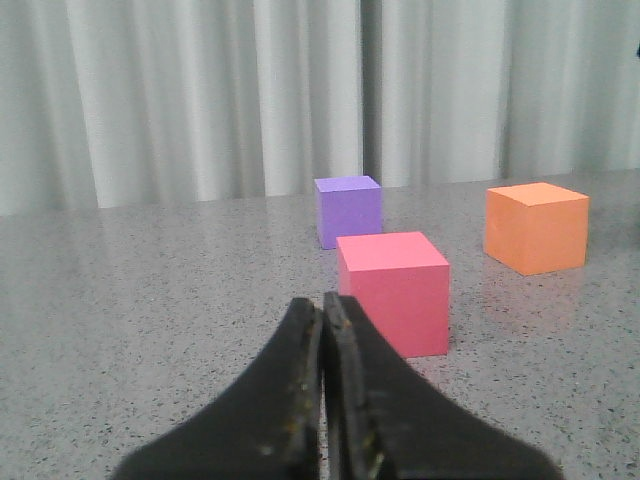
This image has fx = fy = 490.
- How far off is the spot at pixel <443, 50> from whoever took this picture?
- 720 mm.
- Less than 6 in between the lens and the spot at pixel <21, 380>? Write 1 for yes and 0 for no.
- 0
